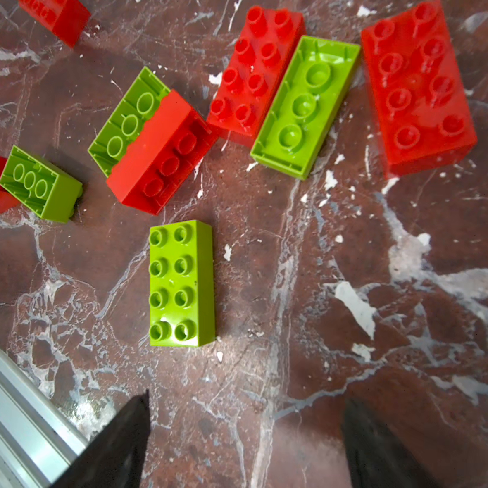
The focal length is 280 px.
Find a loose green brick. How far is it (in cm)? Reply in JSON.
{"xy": [182, 283], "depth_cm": 15.1}
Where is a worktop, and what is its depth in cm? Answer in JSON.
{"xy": [457, 301], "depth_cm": 12.1}
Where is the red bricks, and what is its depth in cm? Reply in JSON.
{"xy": [417, 86], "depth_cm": 11.8}
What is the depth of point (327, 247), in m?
0.143
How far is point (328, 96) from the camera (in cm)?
14.4
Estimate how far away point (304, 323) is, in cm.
14.4
